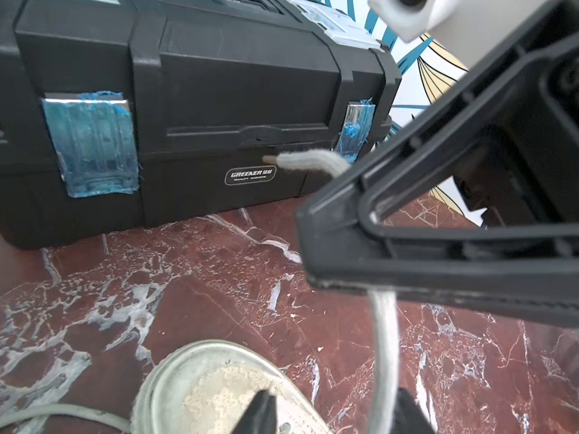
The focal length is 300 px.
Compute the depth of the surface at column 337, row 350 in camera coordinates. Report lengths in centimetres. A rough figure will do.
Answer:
29
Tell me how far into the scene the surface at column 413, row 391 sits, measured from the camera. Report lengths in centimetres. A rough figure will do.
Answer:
27
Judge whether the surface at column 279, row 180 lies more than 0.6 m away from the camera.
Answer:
no
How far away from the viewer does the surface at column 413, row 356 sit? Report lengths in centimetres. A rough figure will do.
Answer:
30
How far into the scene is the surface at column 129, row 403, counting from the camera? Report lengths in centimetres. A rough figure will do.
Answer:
23
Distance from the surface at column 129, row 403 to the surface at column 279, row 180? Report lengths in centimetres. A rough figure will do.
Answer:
24
